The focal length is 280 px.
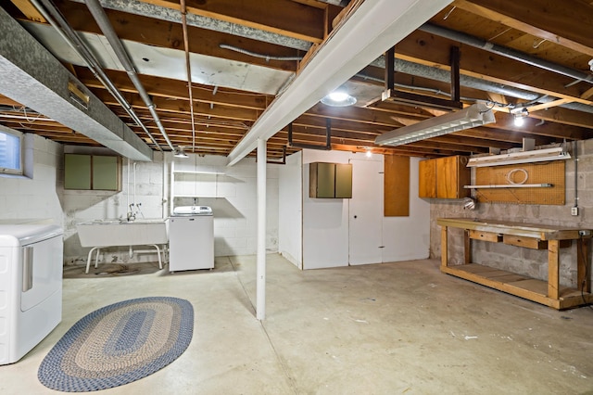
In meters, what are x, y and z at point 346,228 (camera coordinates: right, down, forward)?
(0.93, 0.57, 5.09)

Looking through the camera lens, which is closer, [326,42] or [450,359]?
[326,42]

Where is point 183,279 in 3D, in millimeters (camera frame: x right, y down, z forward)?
(-1719, 1252, 4234)

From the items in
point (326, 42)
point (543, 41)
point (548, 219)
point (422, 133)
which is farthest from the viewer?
point (548, 219)

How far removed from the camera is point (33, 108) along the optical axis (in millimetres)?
2018

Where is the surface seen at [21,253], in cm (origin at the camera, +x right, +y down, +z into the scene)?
(-216, 44, 218)

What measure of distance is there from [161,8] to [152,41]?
309 millimetres

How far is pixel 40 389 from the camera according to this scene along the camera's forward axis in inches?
73.3

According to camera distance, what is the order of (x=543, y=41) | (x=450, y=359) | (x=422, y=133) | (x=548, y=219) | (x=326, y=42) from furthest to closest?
(x=548, y=219)
(x=422, y=133)
(x=450, y=359)
(x=543, y=41)
(x=326, y=42)

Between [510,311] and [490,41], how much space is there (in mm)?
2999

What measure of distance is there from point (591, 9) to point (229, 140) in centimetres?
380

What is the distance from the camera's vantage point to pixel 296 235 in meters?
5.11

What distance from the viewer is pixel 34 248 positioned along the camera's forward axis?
2.32 metres

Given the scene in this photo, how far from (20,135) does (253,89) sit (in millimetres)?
3844

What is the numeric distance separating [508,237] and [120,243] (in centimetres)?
574

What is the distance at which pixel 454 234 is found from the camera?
5344mm

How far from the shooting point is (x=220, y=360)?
2186mm

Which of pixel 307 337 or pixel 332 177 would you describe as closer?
pixel 307 337

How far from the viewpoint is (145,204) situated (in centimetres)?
531

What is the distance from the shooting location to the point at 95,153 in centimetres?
497

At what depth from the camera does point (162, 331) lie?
8.63 feet

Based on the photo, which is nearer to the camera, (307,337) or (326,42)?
(326,42)

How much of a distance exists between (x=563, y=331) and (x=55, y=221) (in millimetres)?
6857
